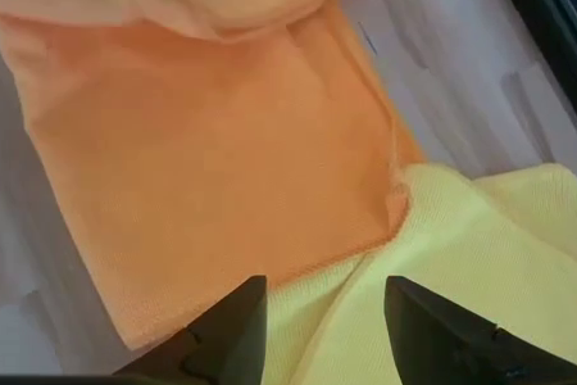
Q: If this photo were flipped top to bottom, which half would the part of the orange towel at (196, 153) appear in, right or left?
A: Left
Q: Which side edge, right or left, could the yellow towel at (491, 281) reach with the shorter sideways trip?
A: Right
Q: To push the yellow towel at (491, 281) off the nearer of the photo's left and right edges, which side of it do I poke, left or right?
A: Left
